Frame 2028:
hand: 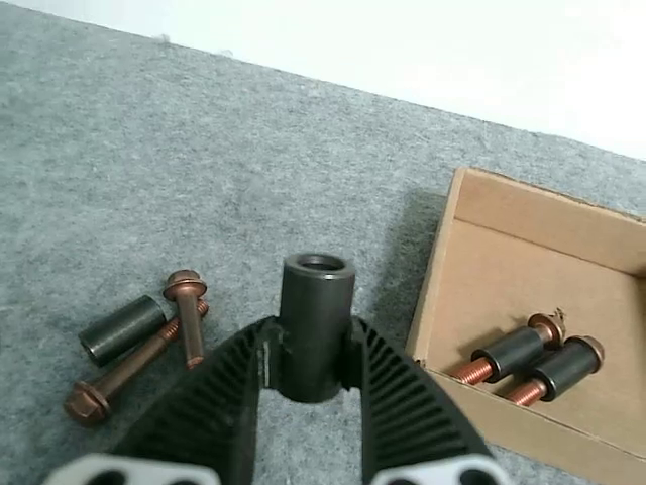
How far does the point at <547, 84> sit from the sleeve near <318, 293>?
37.7 cm
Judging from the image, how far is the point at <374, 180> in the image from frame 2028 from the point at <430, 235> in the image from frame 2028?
6.4 cm
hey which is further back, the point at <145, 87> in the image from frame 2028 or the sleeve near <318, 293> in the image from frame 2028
the point at <145, 87> in the image from frame 2028
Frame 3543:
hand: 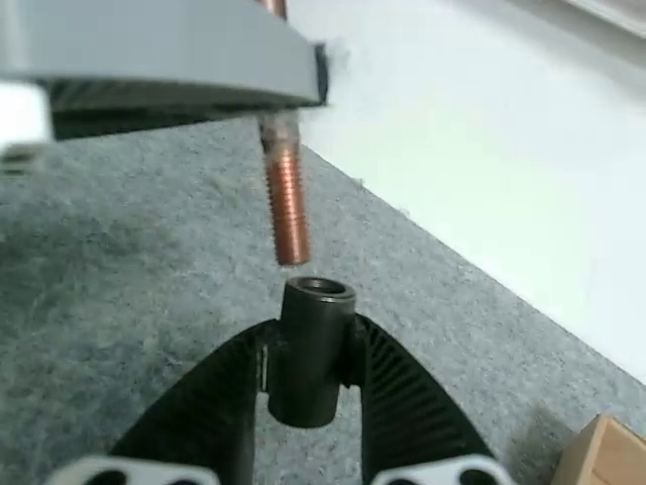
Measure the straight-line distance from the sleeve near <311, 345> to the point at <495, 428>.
23.4 cm
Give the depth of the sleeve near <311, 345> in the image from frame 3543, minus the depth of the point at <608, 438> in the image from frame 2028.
-9.9 cm
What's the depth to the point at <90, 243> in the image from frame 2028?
25.2 cm
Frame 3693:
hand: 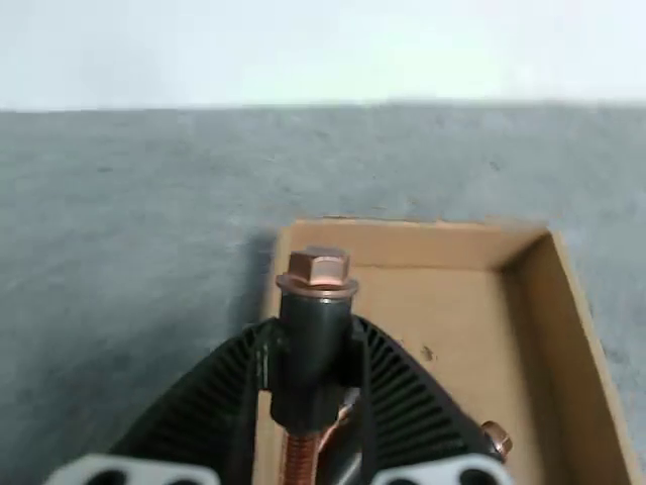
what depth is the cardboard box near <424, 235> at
26.6 cm
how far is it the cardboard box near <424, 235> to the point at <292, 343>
16.4 cm
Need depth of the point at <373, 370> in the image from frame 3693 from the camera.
10.4 cm
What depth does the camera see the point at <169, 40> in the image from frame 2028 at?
44.1 cm
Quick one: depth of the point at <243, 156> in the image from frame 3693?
35.2 cm
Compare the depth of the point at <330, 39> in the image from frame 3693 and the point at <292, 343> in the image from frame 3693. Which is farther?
the point at <330, 39> in the image from frame 3693
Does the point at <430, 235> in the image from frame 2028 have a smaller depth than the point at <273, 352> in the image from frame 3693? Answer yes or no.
no
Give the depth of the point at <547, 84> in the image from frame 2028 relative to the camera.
40.3 cm
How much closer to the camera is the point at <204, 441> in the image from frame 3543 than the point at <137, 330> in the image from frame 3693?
17.8 cm
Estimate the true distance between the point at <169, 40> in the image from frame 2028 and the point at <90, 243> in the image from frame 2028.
27.2 cm
